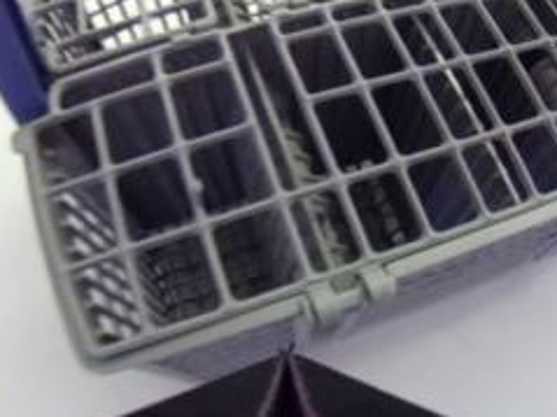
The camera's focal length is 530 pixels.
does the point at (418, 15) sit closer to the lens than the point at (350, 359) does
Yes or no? yes
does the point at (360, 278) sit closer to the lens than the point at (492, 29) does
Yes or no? yes
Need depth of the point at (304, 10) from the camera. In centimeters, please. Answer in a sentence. Measured from the camera, the point at (304, 10) is 12.7cm away.
